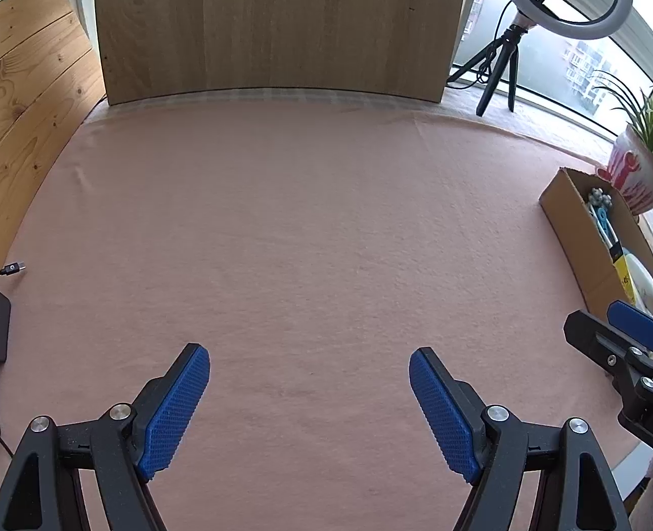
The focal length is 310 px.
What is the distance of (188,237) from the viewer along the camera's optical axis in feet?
0.836

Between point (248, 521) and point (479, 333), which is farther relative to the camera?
point (479, 333)

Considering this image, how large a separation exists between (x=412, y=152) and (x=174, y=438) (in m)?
0.375

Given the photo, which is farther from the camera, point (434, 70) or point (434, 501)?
point (434, 70)

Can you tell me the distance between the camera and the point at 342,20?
1.120ft

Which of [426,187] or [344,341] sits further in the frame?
[426,187]

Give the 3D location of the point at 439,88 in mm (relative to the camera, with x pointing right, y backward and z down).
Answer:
(192, -434, -293)

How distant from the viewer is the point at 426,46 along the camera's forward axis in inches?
14.90

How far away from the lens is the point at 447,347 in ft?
0.761

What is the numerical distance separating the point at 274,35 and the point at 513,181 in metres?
0.391

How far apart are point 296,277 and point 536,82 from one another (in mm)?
787

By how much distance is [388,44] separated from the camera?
0.374m

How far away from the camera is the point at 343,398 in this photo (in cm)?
20.3

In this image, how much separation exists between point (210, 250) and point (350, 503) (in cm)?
22.5

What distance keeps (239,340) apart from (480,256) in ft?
0.775

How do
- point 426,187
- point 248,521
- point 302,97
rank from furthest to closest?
point 302,97
point 426,187
point 248,521

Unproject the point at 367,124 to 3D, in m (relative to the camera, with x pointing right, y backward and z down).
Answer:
(0.056, -0.378, -0.185)

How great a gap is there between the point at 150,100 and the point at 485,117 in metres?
0.565

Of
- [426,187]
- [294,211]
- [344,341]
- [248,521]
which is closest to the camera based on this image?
[248,521]

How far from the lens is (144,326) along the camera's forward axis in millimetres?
208

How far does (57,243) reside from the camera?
0.230 meters

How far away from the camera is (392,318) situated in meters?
0.240

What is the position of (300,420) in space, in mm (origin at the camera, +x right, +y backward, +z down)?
(-16, -191, 104)
